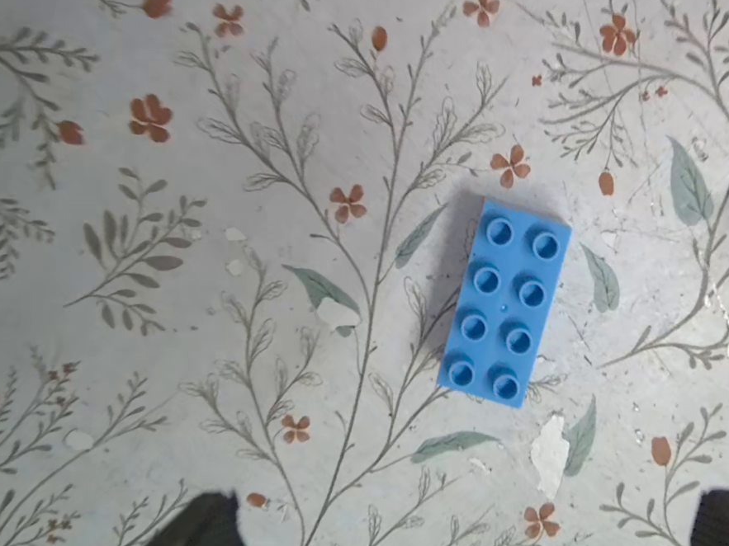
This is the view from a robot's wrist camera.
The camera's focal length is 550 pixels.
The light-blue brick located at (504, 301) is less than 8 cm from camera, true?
No.
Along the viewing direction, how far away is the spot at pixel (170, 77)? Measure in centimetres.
21.3 cm.
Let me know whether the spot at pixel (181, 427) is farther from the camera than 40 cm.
No.
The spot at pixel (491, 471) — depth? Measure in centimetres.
22.0 cm.
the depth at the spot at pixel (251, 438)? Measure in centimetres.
23.9 cm.
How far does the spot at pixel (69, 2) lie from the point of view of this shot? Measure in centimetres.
21.5 cm.
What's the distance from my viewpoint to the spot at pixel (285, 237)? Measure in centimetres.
21.7 cm.
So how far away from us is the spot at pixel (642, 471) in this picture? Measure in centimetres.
20.5 cm.
